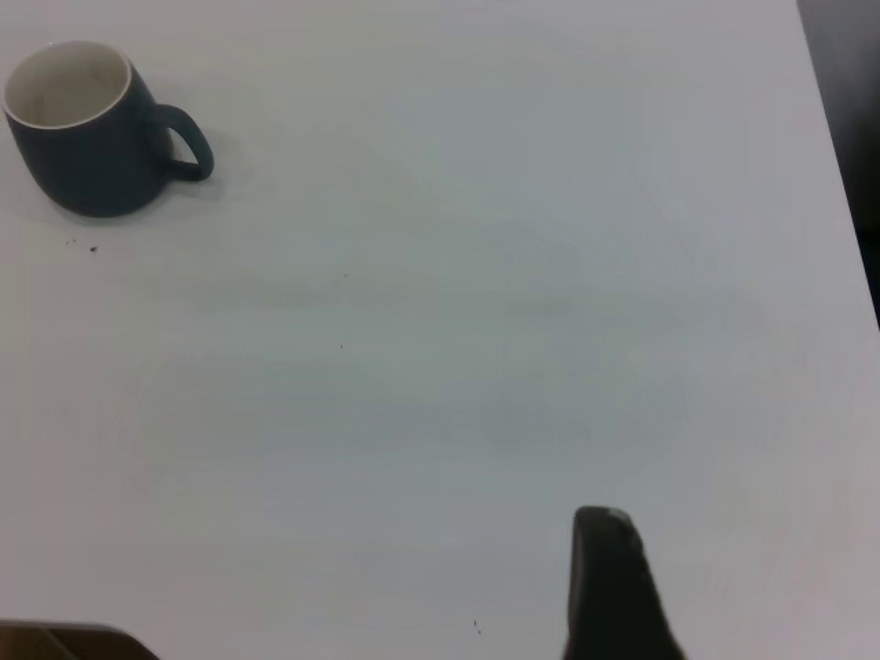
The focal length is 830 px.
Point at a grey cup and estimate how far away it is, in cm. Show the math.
Location: (87, 145)
Opposite edges: (25, 163), (153, 99)
Size in pixels = √((153 − 25)² + (163 − 99)²) = 143 px
Physical size ≈ 9.6 cm
Depth = focal length × physical size / size in pixels = 830 × 9.6 / 143 = 55.7 cm
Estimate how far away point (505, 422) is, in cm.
50.5
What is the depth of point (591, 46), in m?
0.670
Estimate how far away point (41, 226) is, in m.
0.586
